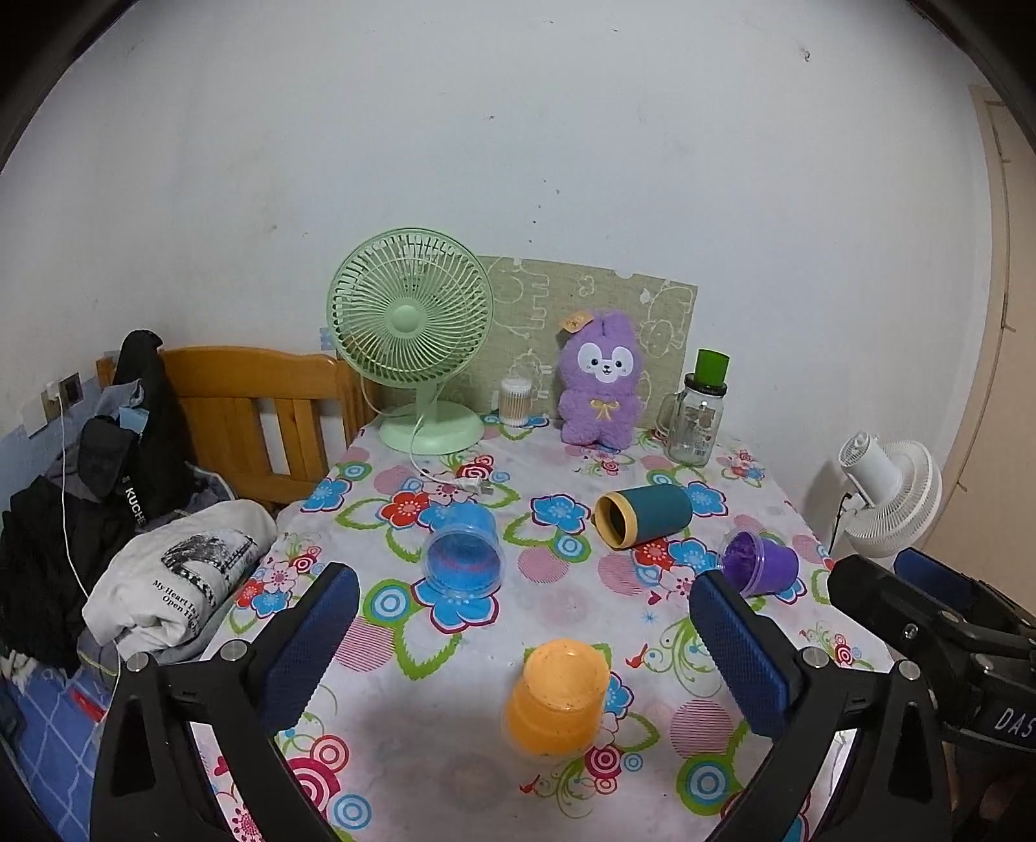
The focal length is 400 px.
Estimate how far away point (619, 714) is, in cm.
25.5
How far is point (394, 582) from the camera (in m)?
0.36
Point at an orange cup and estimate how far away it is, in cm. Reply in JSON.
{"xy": [558, 699], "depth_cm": 19.6}
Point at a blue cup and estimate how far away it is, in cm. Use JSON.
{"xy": [465, 551], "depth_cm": 40.9}
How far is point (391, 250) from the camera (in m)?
0.42
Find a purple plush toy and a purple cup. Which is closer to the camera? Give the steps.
Purple plush toy: pixel (601, 383), depth ≈ 60.7 cm
Purple cup: pixel (759, 560), depth ≈ 32.7 cm
Comparison: 32.7 < 60.7
Answer: purple cup
